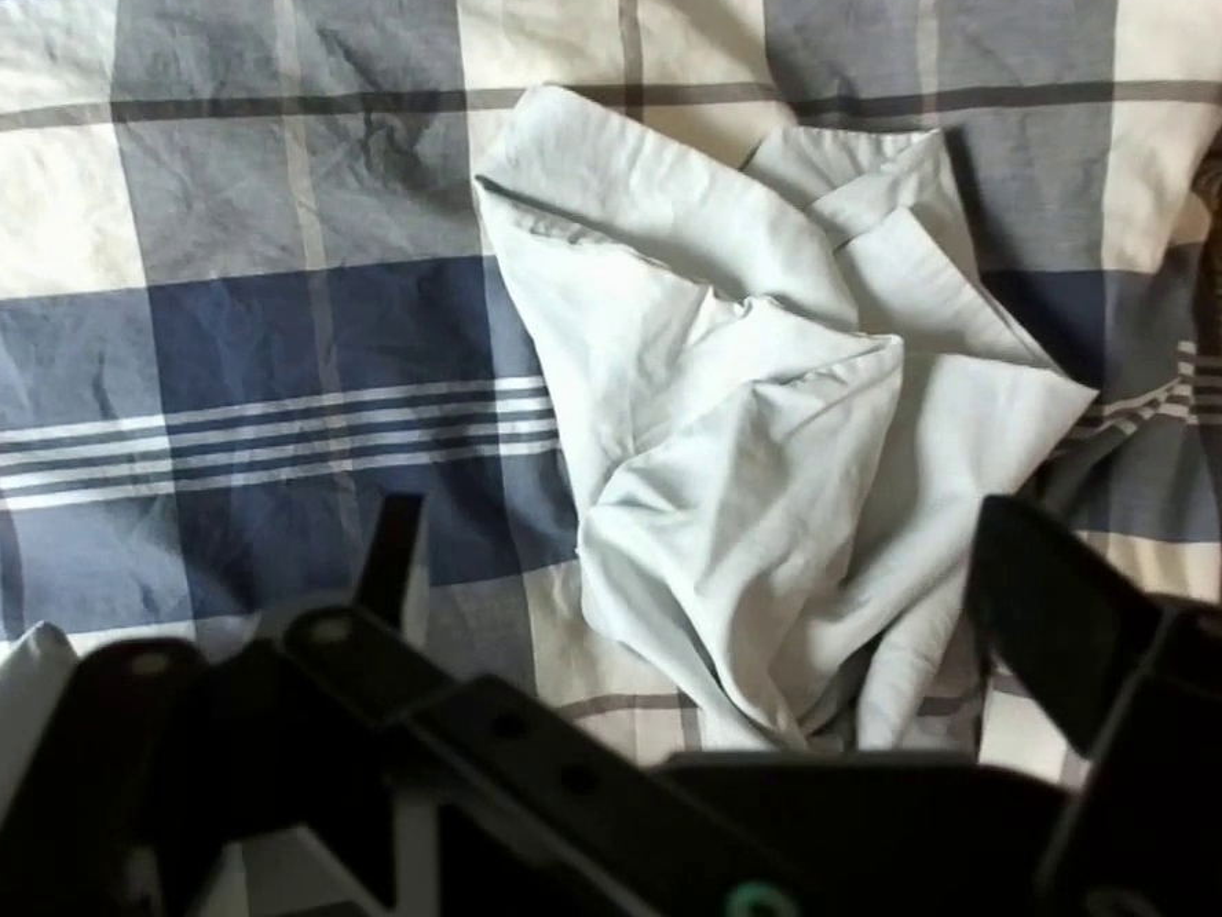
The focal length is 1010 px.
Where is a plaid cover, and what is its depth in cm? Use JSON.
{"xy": [63, 313], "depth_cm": 46.2}
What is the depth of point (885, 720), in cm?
47.4
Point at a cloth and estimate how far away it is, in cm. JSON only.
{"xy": [804, 391], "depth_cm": 42.9}
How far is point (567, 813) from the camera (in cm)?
8.1
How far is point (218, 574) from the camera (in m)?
0.47
